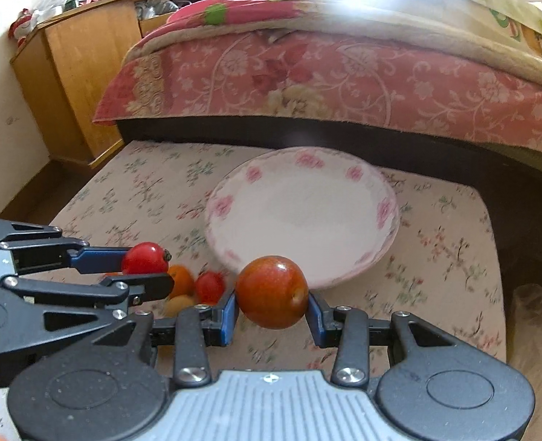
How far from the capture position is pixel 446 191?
0.886 feet

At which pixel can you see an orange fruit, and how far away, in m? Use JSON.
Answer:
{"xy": [181, 279], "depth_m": 0.218}

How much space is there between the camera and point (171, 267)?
22.7 centimetres

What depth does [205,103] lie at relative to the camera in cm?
36.1

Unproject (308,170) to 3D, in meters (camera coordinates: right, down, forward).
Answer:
(0.043, -0.057, 0.304)

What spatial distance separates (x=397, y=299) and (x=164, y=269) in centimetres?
18.1

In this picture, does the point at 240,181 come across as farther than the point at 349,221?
Yes

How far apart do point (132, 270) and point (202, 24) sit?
1.081 ft

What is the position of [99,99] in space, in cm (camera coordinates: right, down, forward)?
(-54.1, -38.9, 66.6)

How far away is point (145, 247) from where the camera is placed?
0.166 m

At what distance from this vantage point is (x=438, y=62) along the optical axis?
215 millimetres

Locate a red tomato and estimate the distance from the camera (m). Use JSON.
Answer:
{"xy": [210, 287], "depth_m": 0.208}

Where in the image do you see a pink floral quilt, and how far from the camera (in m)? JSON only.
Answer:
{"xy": [322, 74], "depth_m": 0.283}

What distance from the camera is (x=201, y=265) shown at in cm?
25.1

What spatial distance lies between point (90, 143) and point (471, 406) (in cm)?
94.6

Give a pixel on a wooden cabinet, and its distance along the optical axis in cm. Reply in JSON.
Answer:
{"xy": [83, 71], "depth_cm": 57.6}

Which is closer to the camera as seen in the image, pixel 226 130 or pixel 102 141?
pixel 226 130

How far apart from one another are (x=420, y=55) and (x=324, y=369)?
32.1cm

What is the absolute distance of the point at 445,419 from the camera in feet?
0.112

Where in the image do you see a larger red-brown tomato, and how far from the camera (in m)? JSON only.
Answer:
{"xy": [272, 291], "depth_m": 0.119}

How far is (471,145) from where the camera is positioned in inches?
9.78

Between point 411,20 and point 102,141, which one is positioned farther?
point 102,141
